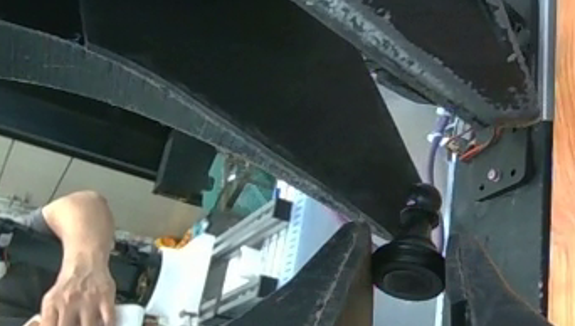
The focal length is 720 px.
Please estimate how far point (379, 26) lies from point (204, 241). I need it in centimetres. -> Somewhere around 115.0 centimetres.
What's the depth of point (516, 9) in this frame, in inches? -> It's 24.5 inches away.
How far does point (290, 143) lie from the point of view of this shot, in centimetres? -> Somewhere near 16.3 centimetres.
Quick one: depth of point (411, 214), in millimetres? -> Approximately 155 millimetres.
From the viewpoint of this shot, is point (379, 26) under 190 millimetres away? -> Yes
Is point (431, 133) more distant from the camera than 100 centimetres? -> No
